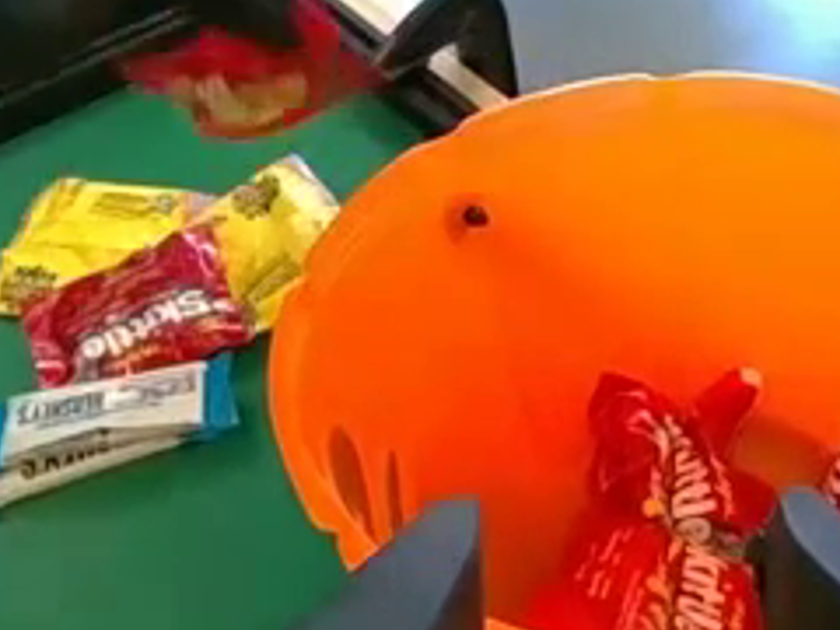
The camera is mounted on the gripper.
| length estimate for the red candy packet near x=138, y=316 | 7.9cm |
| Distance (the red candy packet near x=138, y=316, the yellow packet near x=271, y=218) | 6.8cm |
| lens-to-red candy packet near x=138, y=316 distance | 43.5cm |
